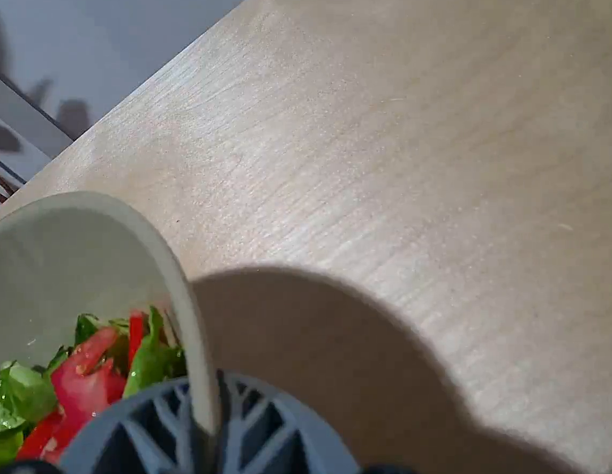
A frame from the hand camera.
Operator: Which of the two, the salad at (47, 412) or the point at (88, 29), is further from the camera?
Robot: The point at (88, 29) sits farther back.
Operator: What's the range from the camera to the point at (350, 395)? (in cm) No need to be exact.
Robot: Approximately 18 centimetres.
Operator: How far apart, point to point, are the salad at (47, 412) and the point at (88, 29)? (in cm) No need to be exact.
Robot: Estimated: 150 centimetres.
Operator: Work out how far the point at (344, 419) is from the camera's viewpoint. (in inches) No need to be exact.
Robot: The depth is 7 inches.
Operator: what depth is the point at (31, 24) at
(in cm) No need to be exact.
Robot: About 132 centimetres from the camera.
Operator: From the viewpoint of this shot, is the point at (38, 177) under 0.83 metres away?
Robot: Yes.
